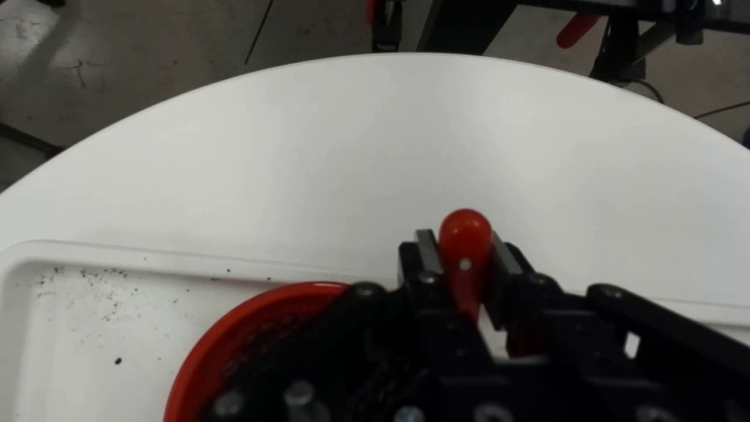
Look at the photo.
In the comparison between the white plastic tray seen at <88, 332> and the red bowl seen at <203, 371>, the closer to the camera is the red bowl.
